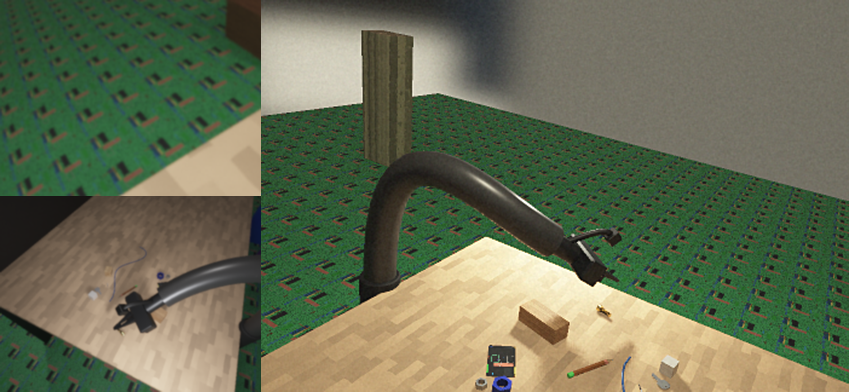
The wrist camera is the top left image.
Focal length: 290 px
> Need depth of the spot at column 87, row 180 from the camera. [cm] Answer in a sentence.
The depth of the spot at column 87, row 180 is 114.5 centimeters.
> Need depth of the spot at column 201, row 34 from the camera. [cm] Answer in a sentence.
The depth of the spot at column 201, row 34 is 174.0 centimeters.
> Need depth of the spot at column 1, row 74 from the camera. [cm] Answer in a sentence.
The depth of the spot at column 1, row 74 is 191.6 centimeters.
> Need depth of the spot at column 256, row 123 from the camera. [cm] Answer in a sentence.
The depth of the spot at column 256, row 123 is 22.5 centimeters.
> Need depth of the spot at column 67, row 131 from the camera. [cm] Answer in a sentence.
The depth of the spot at column 67, row 131 is 137.0 centimeters.
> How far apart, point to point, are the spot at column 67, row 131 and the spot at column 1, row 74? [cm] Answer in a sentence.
Taking depth into account, the spot at column 67, row 131 and the spot at column 1, row 74 are 87.3 centimeters apart.
